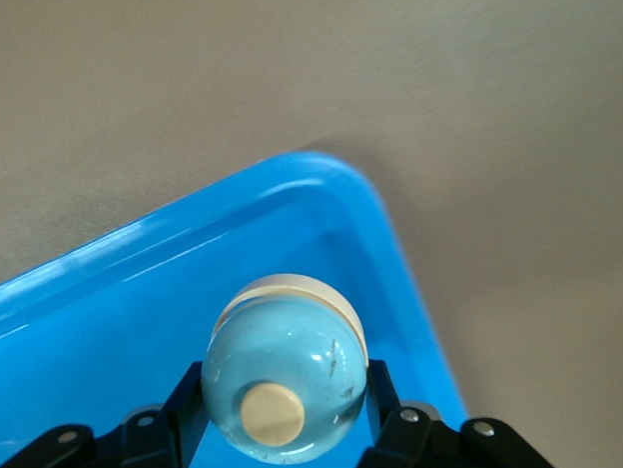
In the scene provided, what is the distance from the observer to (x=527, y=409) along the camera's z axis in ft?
0.743

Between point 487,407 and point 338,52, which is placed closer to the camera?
point 338,52

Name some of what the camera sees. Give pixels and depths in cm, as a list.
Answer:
- blue bell [287, 380]: 11.6 cm

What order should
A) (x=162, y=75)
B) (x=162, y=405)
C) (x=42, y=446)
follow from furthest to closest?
(x=162, y=75)
(x=162, y=405)
(x=42, y=446)

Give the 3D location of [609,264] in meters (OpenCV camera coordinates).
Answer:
(0.163, 0.017, 0.209)

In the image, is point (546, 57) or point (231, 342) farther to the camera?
point (546, 57)

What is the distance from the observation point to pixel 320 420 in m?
0.119

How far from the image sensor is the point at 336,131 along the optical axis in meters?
0.188

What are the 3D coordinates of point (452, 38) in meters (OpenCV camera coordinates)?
(0.067, -0.092, 0.181)

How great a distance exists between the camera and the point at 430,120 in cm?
18.9

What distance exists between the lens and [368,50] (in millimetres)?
181

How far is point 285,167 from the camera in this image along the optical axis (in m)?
0.156

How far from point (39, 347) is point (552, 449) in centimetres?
30.2

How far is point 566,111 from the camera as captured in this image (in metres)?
0.190

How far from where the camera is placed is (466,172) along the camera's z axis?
0.195 meters

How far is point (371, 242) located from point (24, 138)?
0.171 metres

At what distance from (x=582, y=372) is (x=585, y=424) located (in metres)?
0.036

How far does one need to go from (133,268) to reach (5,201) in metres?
0.071
